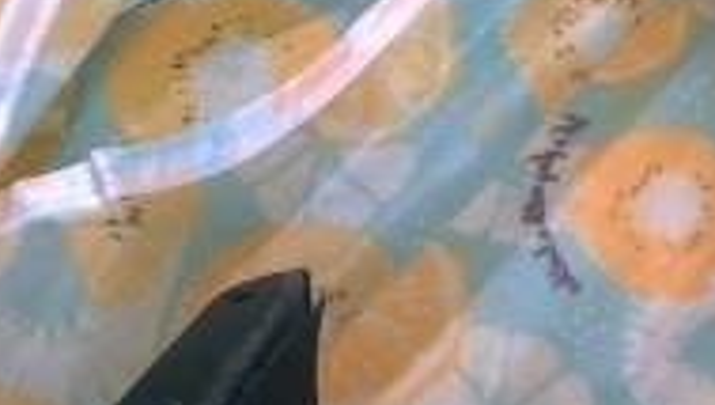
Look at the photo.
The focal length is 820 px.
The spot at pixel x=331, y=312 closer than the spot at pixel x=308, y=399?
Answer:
no
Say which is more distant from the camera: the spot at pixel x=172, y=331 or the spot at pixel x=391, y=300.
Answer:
the spot at pixel x=391, y=300
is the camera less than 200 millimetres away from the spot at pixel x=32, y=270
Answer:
yes
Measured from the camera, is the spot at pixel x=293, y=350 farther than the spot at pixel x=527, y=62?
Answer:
no
